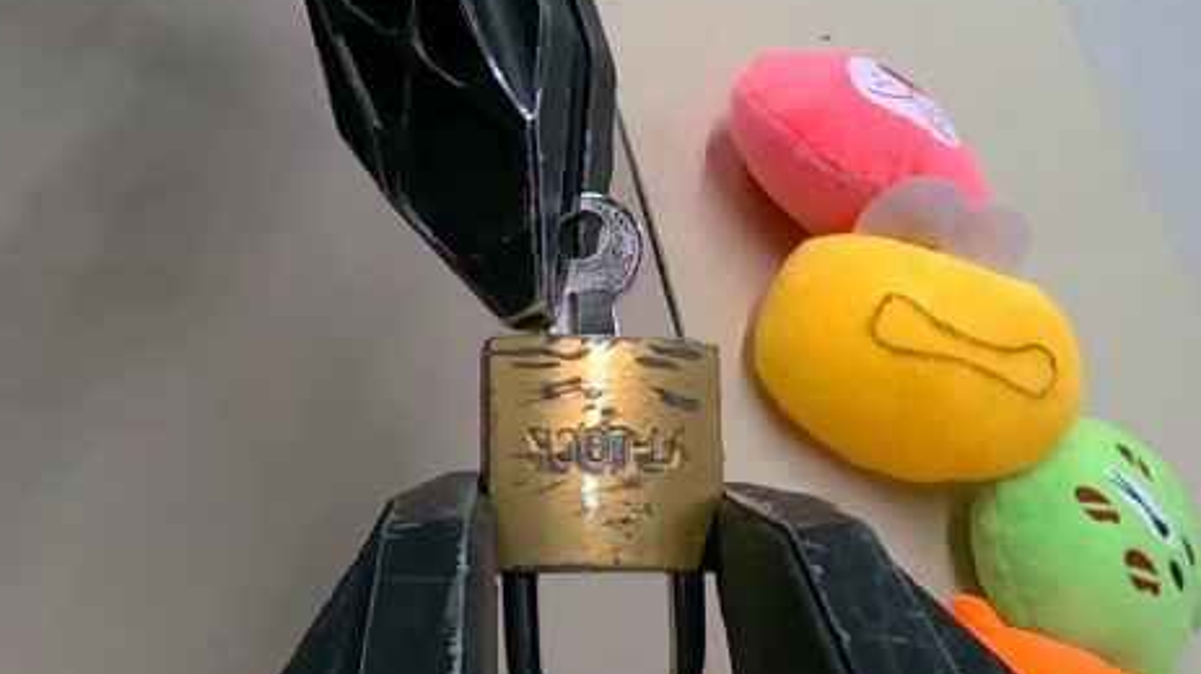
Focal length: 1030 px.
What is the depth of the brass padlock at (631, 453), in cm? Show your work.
Physical size: about 2.7 cm
Opposite edges: (483, 453), (722, 453)
Size in pixels = 722 - 483 = 239 px
Depth = focal length * physical size / size in pixels = 1030 * 2.7 / 239 = 11.6 cm
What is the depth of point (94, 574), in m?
0.18
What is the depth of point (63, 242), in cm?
20.6
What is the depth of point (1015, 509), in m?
0.31
